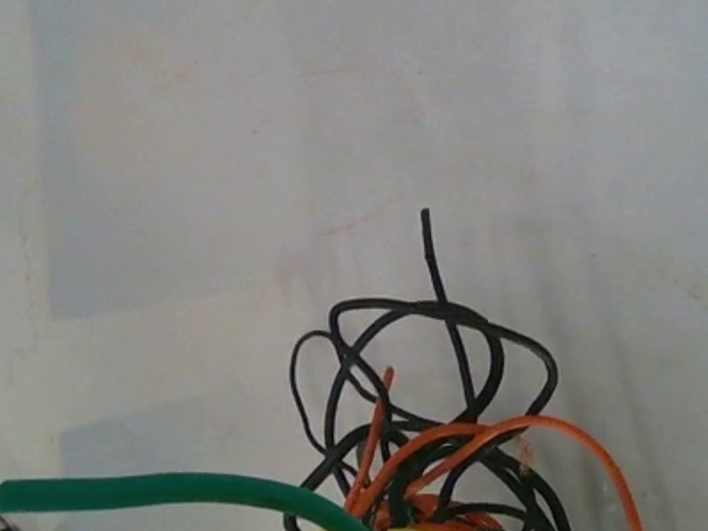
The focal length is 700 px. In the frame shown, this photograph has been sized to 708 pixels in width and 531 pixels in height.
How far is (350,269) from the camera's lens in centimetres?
20.7

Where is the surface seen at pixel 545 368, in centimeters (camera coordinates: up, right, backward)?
(-2.4, 4.5, -16.1)

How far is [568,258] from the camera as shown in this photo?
0.154 meters

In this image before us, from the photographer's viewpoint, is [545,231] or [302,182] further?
[302,182]

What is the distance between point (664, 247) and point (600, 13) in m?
0.050

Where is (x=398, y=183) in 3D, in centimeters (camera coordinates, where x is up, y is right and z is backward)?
(2.2, 1.2, -19.0)

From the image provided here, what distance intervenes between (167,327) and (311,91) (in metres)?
0.129

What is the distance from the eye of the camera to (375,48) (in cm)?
19.1

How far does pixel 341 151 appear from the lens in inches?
8.07

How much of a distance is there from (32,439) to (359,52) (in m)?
0.362

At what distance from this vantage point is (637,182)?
0.464 feet

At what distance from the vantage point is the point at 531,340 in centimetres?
16.3

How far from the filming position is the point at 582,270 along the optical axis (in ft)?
0.499

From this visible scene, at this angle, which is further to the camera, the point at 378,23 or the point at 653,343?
the point at 378,23

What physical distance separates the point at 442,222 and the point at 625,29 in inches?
2.44

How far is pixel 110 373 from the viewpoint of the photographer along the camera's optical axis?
13.35 inches

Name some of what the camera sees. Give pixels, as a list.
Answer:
- green cable (164, 496)

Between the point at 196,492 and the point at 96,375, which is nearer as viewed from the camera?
the point at 196,492
